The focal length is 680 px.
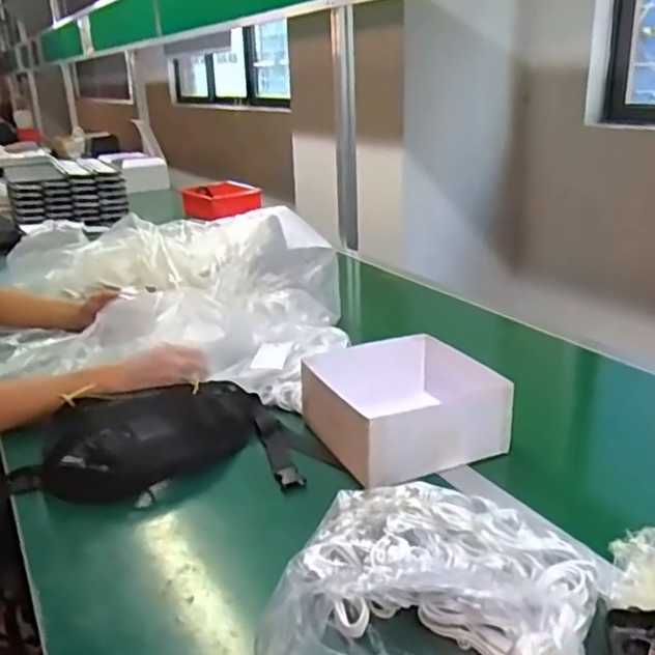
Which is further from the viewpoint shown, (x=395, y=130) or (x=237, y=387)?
(x=395, y=130)

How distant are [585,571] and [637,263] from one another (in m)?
2.088

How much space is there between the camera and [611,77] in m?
2.075

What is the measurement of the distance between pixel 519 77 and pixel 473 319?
2.759ft

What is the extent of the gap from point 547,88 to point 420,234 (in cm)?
67.9

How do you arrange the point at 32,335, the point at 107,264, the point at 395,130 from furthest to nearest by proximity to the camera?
the point at 395,130 → the point at 107,264 → the point at 32,335

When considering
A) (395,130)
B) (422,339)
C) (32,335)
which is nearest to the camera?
(422,339)

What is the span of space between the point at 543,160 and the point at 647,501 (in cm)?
128.9

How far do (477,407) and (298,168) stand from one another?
7.064 feet

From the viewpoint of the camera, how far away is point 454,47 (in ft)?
6.751

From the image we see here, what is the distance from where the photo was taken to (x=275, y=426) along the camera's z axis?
0.916 meters

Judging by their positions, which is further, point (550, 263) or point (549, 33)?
point (550, 263)

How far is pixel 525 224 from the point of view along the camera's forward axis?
102.02 inches

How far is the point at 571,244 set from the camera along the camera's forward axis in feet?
8.316

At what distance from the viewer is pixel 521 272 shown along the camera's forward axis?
2.670 meters

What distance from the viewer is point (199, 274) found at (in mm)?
1261

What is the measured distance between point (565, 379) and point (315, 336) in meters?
1.718

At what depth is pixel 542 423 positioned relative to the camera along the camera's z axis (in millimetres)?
2561

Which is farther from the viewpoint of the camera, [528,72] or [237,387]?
[528,72]

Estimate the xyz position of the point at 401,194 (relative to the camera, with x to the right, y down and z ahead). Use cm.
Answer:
(23.4, -42.1, 213.8)

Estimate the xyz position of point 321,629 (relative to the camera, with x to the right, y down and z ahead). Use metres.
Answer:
(-0.005, 0.255, 0.572)

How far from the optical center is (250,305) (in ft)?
3.765

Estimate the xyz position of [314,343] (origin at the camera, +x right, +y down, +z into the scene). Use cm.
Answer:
(-2.1, 2.5, 107.2)
